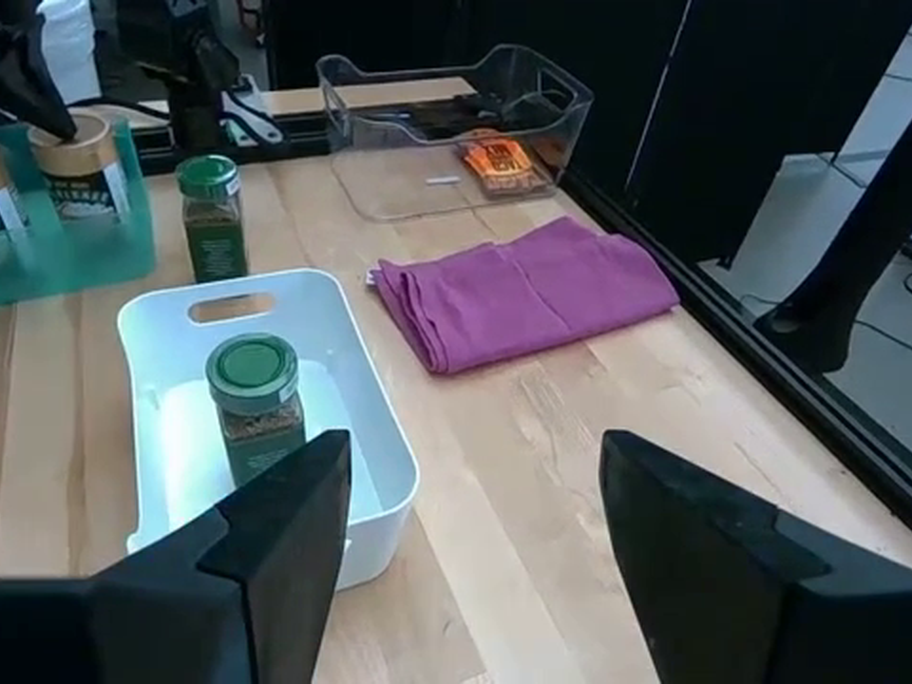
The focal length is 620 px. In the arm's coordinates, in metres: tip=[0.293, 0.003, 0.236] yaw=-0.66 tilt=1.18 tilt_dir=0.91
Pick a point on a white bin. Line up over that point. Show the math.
White bin: pixel (170, 342)
Spot straight below the gripper: below the image
Offset right in the image ≈ -0.172 m
Offset up in the image ≈ 0.232 m
Image right, in the arm's axes = (cos(yaw), sin(yaw)) = (cos(-0.66), sin(-0.66)) = (0.790, -0.613)
Image up, in the arm's axes = (-sin(yaw), cos(yaw)) = (0.613, 0.790)
Move = offset right × image right + offset up × image up = -0.172 × (0.790, -0.613) + 0.232 × (0.613, 0.790) = (0.006, 0.289) m
Goal = tip + move = (0.293, 0.003) + (0.006, 0.289) = (0.299, 0.292) m
Distance to move = √(0.006² + 0.289²) = 0.289 m
Lined up before the move (within 0.02 m)? 0.289 ≥ 0.02, so no
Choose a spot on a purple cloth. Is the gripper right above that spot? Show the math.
Purple cloth: pixel (494, 303)
Spot straight below the gripper: below the image
Offset right in the image ≈ 0.055 m
Offset up in the image ≈ 0.332 m
Image right, in the arm's axes = (cos(yaw), sin(yaw)) = (cos(-0.66), sin(-0.66)) = (0.790, -0.613)
Image up, in the arm's axes = (-sin(yaw), cos(yaw)) = (0.613, 0.790)
Move = offset right × image right + offset up × image up = 0.055 × (0.790, -0.613) + 0.332 × (0.613, 0.790) = (0.247, 0.229) m
Goal = tip + move = (0.293, 0.003) + (0.247, 0.229) = (0.540, 0.232) m
Distance to move = √(0.247² + 0.229²) = 0.337 m
Lined up (within 0.02 m)? 0.337 ≥ 0.02, so no
